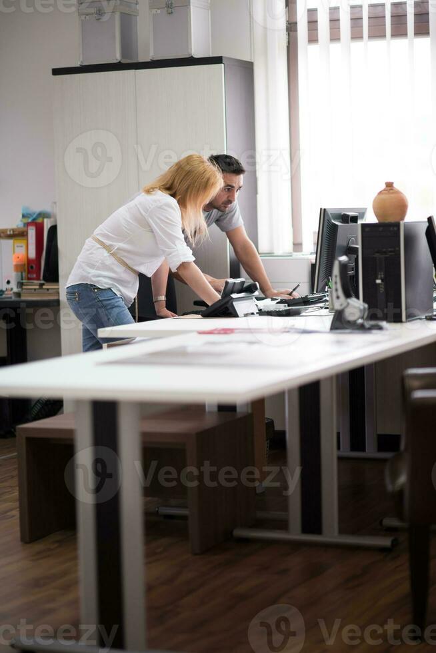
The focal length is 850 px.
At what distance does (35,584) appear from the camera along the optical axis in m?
2.74

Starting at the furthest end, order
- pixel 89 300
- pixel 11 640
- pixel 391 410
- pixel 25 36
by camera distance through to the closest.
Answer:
pixel 25 36 > pixel 391 410 > pixel 89 300 > pixel 11 640

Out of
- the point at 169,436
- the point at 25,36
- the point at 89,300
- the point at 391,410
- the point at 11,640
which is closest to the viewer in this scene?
the point at 11,640

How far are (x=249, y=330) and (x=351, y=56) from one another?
2.60m

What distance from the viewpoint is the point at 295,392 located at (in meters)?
2.87

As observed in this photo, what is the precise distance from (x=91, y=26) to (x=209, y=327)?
8.69 feet

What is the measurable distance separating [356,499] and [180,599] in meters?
1.25

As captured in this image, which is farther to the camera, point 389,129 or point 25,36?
point 25,36

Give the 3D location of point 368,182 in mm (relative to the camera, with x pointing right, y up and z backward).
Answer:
(852, 814, -4832)

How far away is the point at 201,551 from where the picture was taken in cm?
302

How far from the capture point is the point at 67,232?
502 centimetres

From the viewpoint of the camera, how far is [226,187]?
4.14 meters

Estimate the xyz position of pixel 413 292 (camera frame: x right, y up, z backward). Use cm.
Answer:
(74, 13, -321)

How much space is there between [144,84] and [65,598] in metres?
3.11

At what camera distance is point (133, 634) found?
195 centimetres

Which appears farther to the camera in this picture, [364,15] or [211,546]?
[364,15]

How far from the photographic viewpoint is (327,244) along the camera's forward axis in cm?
361

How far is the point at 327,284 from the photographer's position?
3795 millimetres

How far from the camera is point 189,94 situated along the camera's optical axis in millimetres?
4746

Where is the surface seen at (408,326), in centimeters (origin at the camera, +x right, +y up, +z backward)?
(68, 0, -306)

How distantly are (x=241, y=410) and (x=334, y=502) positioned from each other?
594 millimetres

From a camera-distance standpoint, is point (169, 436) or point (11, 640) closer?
point (11, 640)

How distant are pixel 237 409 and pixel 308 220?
1869mm
